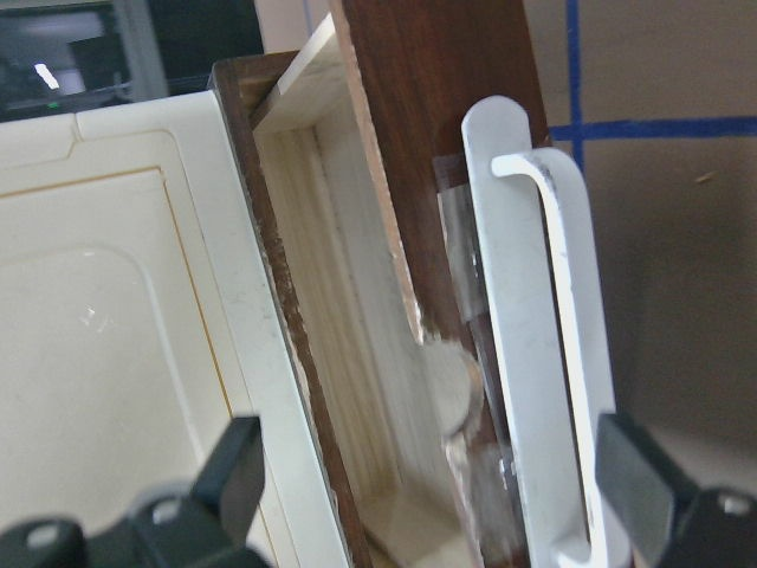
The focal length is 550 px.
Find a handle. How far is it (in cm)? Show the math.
Pixel: (505, 170)
Endpoints: (496, 341), (603, 324)
Span in the image = √((603 - 496)² + (341 - 324)²) = 108 px
Actual span ≈ 3.7 cm
Distance = focal length × actual span / span in the image = 550 × 3.7 / 108 = 18.8 cm
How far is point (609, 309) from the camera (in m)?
0.368
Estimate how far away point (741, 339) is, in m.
0.289
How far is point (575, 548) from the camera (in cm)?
20.9
